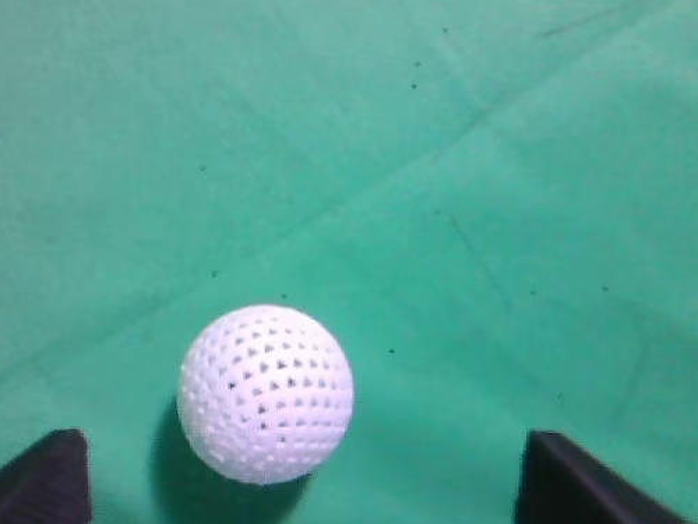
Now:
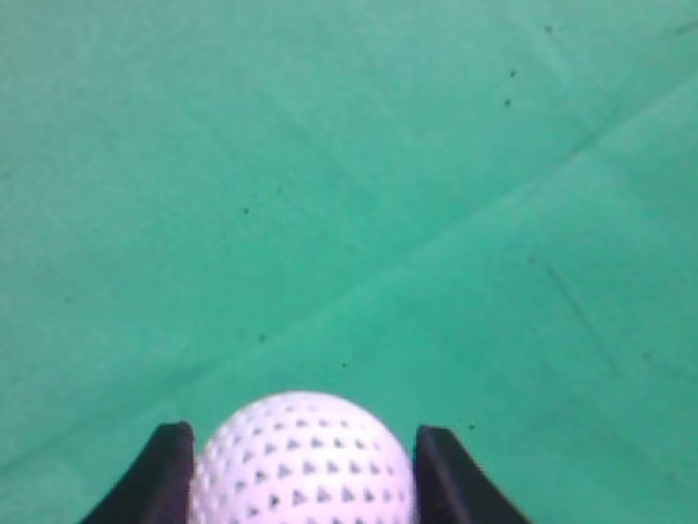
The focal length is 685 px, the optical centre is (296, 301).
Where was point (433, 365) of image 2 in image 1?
[358, 298]
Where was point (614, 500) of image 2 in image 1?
[512, 415]
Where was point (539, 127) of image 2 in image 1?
[441, 107]
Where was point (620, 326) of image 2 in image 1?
[511, 268]
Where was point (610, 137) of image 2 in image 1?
[498, 116]
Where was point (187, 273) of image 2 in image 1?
[151, 218]
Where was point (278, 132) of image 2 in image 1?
[229, 104]
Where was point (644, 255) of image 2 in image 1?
[528, 210]
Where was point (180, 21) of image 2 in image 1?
[149, 16]
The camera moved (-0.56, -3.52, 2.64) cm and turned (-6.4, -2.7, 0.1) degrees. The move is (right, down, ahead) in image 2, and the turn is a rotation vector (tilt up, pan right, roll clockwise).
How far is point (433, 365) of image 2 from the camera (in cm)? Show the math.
In image 1: (358, 298)
Lens distortion: small
Corrected for the turn = (358, 298) rotated by (6.4, 2.7, -0.1) degrees = (391, 221)
Disparity in y = 221 − 365 = -144 px
Pixels from centre = 221 − 301 = -80 px
Depth = (focal length × move down − pixels from centre × move ahead) ÷ disparity = (685 × (-3.52) − (-80) × 2.64) ÷ (-144) = (-2411.2 − (-211.2)) ÷ (-144) = -2200 ÷ (-144) = 15.3 cm
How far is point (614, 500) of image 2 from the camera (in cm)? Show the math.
In image 1: (512, 415)
Lens distortion: small
Corrected for the turn = (512, 415) rotated by (6.4, 2.7, -0.1) degrees = (545, 338)
Disparity in y = 338 − 500 = -162 px
Pixels from centre = 338 − 301 = 37 px
Depth = (focal length × move down − pixels from centre × move ahead) ÷ disparity = (685 × (-3.52) − 37 × 2.64) ÷ (-162) = (-2411.2 − 97.68) ÷ (-162) = -2508.88 ÷ (-162) = 15.5 cm
